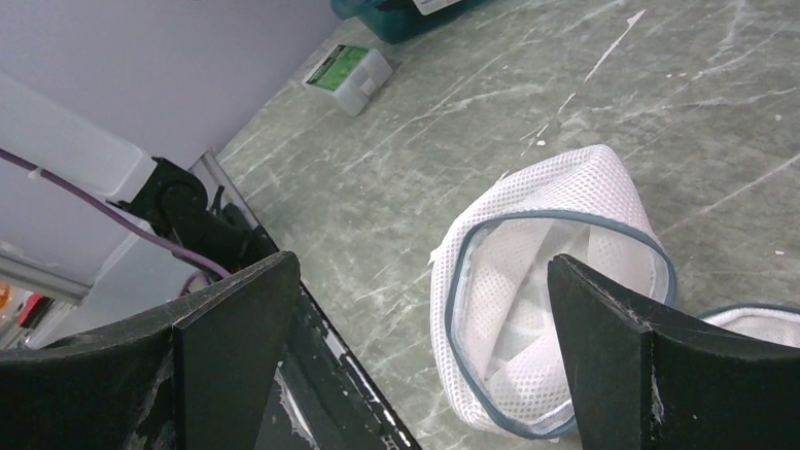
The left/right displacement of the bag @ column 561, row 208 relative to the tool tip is 8 cm right.
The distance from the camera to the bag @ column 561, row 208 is 27 cm.
